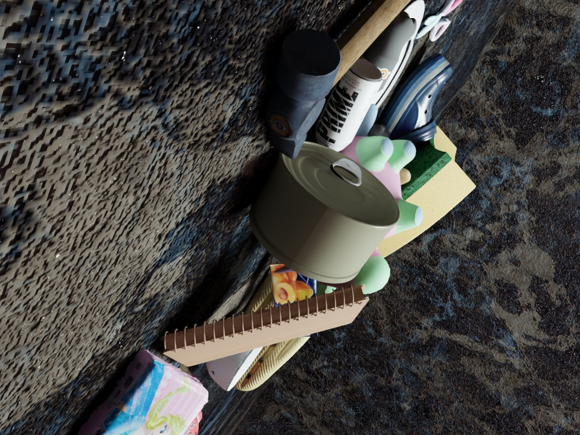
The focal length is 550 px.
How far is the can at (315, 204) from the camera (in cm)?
53.1
